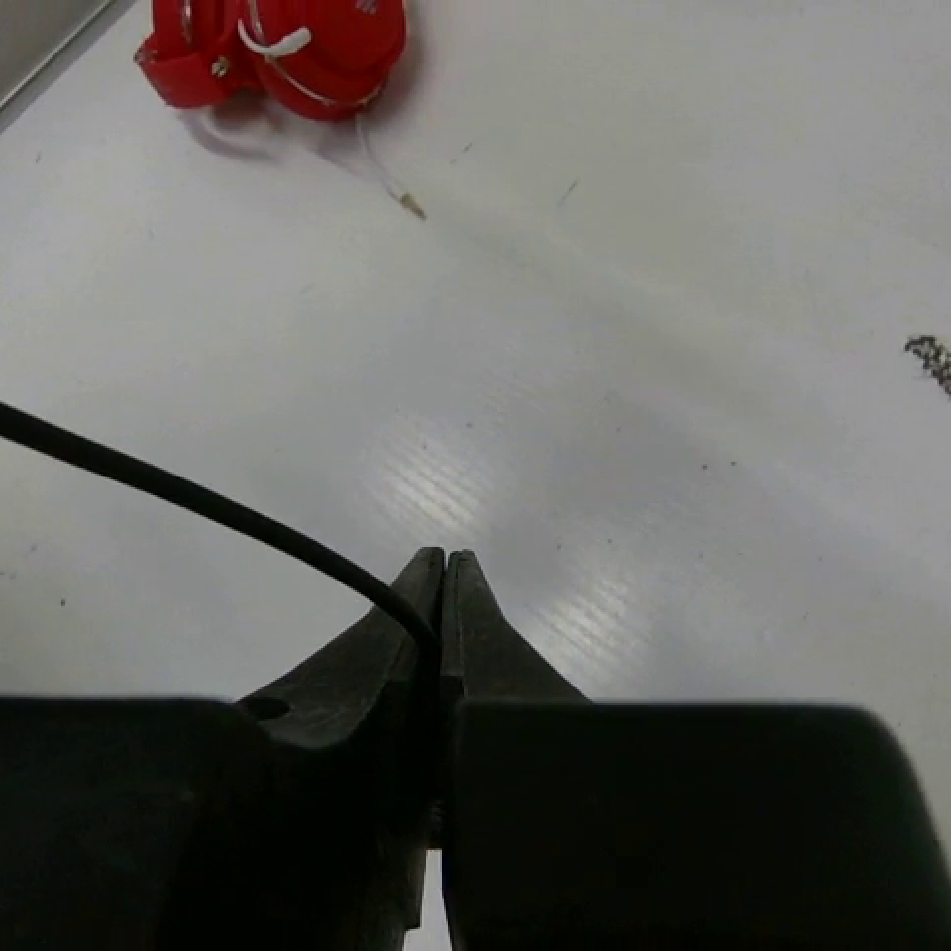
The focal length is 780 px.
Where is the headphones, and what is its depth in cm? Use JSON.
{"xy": [323, 58], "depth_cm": 37.3}
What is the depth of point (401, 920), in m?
0.076
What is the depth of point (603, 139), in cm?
36.7
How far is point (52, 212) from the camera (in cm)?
46.2
